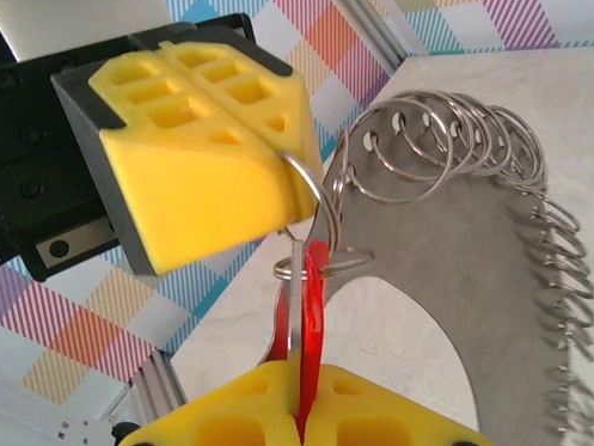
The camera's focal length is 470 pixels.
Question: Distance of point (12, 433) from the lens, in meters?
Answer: Around 0.434 meters.

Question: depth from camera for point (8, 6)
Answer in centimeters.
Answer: The camera is 12.5 centimeters from point (8, 6).

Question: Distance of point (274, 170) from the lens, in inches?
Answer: Roughly 3.5 inches.

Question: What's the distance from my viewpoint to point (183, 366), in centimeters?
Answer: The depth is 77.3 centimeters.

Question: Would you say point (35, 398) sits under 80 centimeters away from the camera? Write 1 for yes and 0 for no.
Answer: 1

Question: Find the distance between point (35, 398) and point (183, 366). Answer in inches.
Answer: About 12.8 inches.

